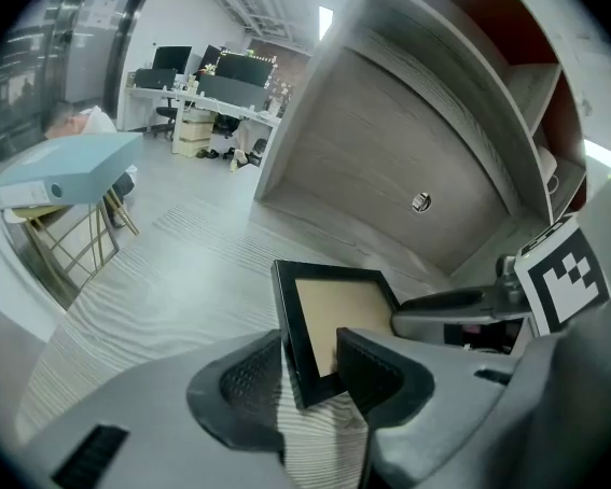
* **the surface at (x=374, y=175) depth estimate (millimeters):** 309
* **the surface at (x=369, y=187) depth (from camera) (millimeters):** 326
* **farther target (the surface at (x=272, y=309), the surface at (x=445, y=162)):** surface at (x=445, y=162)
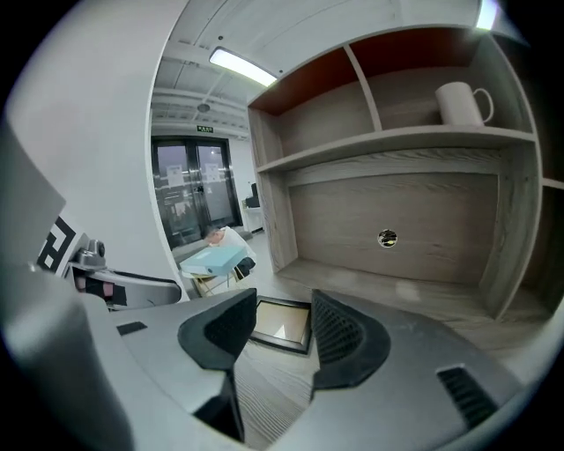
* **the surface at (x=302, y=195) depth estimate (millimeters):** 442
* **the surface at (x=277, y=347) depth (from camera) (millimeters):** 197
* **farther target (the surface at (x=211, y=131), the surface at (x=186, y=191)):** surface at (x=186, y=191)
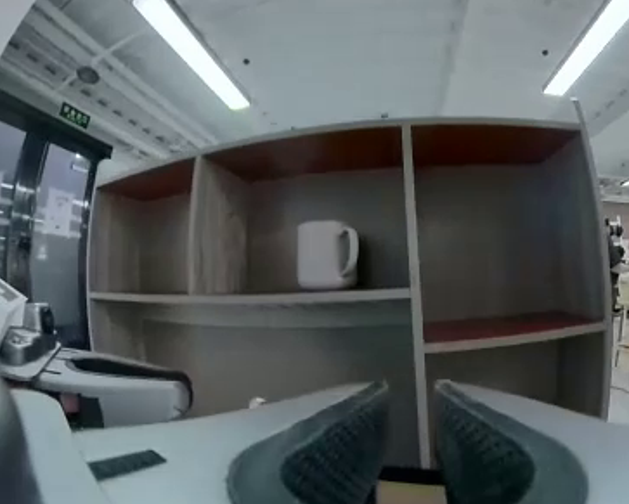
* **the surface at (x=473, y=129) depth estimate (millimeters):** 278
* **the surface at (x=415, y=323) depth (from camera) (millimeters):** 275
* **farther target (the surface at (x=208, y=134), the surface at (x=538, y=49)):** surface at (x=208, y=134)
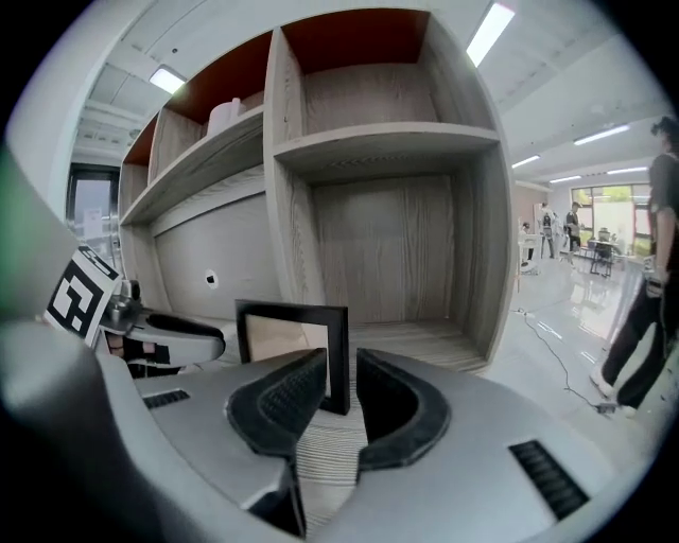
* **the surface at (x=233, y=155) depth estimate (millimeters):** 200
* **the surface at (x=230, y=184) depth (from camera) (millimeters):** 270
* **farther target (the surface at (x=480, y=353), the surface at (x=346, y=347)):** surface at (x=480, y=353)
